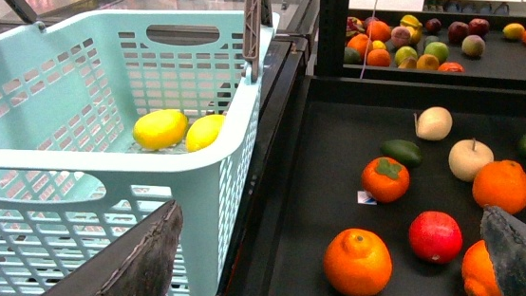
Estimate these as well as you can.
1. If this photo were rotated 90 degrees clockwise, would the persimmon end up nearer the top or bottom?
bottom
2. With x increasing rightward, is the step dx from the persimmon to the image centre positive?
no
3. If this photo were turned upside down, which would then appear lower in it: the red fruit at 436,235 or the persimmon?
the persimmon
